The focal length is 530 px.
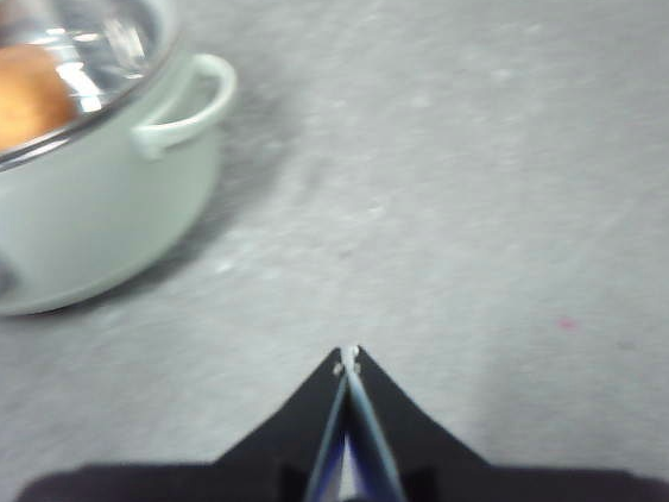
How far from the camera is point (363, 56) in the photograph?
528mm

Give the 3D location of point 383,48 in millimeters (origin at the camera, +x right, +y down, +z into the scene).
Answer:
(49, -202, 536)

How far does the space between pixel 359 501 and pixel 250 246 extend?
0.32 metres

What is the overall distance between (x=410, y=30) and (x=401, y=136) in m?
0.16

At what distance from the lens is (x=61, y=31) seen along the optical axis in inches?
15.85

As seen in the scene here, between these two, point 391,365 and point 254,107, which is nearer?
point 391,365

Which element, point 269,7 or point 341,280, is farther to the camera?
point 269,7

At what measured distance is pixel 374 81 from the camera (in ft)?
1.66

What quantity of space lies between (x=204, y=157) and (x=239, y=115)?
133 millimetres

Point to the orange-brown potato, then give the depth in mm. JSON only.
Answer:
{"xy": [11, 93], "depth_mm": 339}

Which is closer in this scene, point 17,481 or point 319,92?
point 17,481

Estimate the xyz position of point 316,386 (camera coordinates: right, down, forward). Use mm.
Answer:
(-3, 26, 105)

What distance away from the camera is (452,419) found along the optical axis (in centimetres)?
31.6

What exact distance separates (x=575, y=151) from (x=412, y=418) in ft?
1.37

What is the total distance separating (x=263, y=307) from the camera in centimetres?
36.5

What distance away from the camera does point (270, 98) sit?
0.49m

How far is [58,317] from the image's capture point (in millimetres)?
363

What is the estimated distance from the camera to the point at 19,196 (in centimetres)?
27.1
